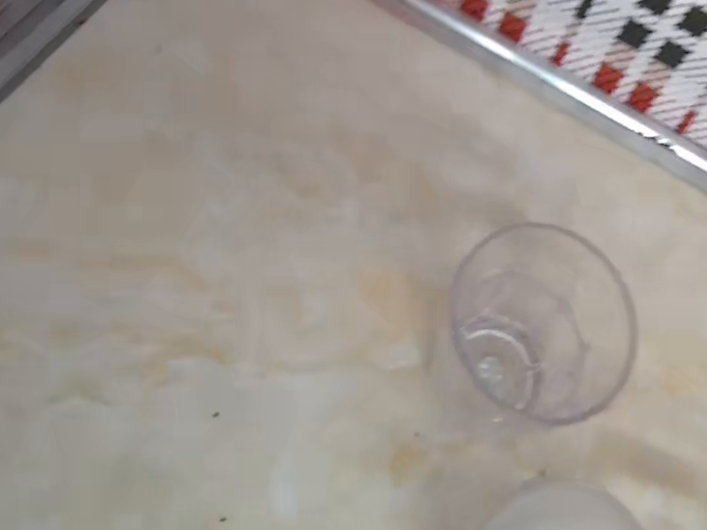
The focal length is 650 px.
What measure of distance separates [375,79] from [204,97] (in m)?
0.095

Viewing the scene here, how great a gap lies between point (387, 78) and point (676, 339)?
23.6 cm

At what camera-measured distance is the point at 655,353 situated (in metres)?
0.362

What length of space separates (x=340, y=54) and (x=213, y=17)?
0.072 metres

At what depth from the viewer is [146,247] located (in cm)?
35.9

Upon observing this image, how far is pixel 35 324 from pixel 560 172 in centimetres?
28.1

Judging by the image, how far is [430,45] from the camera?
427mm

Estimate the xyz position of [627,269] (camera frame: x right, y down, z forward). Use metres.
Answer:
(0.170, 0.004, 0.381)

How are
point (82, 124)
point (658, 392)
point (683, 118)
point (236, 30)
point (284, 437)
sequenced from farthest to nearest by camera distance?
1. point (683, 118)
2. point (236, 30)
3. point (82, 124)
4. point (658, 392)
5. point (284, 437)

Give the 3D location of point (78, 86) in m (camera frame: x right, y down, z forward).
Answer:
(-0.132, -0.088, 0.388)

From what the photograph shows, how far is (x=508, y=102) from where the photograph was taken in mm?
418

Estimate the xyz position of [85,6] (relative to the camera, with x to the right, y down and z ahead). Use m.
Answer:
(-0.141, -0.138, 0.419)

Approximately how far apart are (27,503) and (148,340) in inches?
2.80

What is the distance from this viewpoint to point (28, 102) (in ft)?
1.250

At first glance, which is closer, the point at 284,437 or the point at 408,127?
the point at 284,437

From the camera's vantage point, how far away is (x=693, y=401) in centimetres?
35.3

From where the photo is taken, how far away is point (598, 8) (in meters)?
0.413

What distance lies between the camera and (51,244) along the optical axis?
0.356m

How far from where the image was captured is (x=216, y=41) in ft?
1.340

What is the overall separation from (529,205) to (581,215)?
0.118 feet

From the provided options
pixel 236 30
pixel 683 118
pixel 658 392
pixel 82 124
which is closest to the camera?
pixel 658 392

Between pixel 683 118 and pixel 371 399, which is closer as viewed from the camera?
pixel 371 399

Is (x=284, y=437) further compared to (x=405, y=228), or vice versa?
(x=405, y=228)
